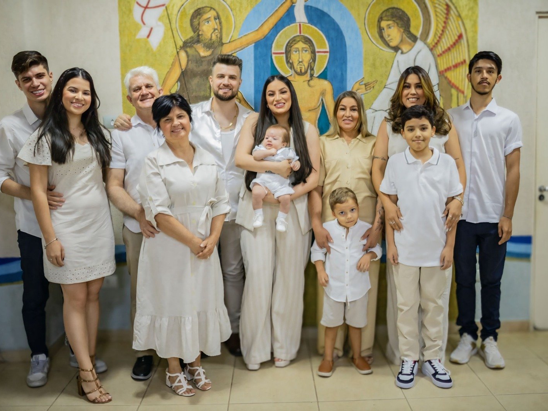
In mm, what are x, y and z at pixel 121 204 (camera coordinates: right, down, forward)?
(-901, -8, 2911)

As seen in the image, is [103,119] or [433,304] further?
[103,119]

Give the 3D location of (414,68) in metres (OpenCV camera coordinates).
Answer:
(0.84, -0.82, 2.95)

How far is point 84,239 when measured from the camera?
108 inches

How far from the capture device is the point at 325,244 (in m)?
3.06

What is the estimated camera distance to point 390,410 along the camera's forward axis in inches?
107

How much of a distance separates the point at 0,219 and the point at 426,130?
2.79 metres

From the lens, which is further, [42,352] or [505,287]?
[505,287]

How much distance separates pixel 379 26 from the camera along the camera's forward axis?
11.4 ft

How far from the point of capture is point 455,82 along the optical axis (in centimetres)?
351

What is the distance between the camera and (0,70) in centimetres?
317

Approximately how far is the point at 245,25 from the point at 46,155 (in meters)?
1.64

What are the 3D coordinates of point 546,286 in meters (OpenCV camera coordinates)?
(2.07, 0.62, 3.76)

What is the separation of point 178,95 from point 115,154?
61 cm

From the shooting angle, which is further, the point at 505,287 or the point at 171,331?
the point at 505,287

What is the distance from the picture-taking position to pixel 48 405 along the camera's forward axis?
9.17 feet

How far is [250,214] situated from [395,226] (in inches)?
34.0

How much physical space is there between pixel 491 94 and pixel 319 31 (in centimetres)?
124

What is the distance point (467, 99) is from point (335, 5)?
3.77 ft

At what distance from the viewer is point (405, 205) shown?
9.35 ft

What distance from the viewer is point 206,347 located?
2829 millimetres
